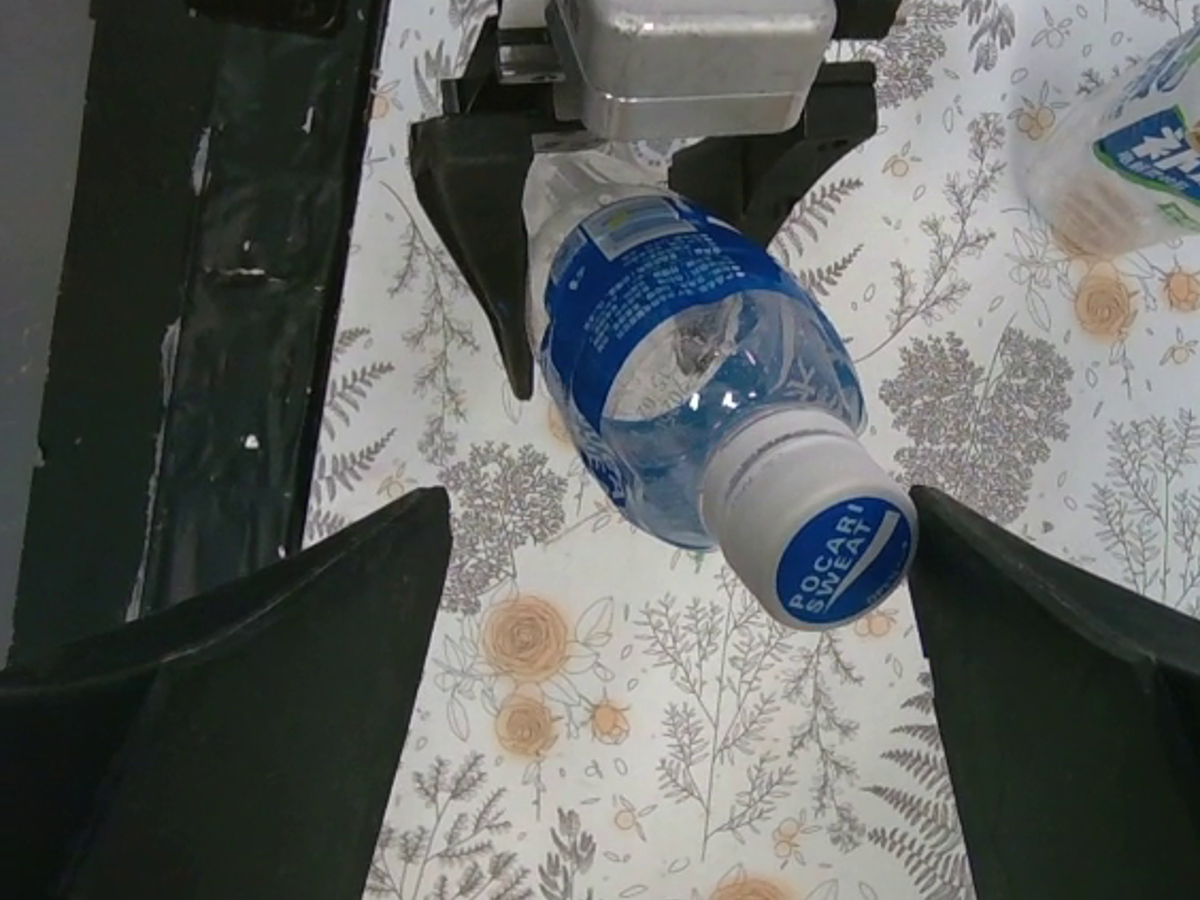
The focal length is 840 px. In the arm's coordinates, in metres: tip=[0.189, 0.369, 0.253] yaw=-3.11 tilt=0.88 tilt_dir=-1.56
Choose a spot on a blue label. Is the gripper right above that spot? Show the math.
Blue label: at (843, 562)
Going straight down, the gripper lands at: (672, 501)
Offset right in the picture: about 0.027 m
Offset up in the picture: about -0.007 m
Picture right, in the arm's axes = (cos(yaw), sin(yaw)) = (cos(-3.11), sin(-3.11)) = (-1.000, -0.032)
Picture up, in the arm's axes = (-sin(yaw), cos(yaw)) = (0.032, -1.000)
Move = offset right * picture right + offset up * picture up = 0.027 * (-1.000, -0.032) + (-0.007) * (0.032, -1.000) = (-0.027, 0.006) m
New position = tip + move = (0.189, 0.369) + (-0.027, 0.006) = (0.162, 0.375) m
Distance to move = sqrt((-0.027)^2 + 0.006^2) = 0.028 m
Lined up (within 0.02 m)? 0.028 >= 0.02, so no
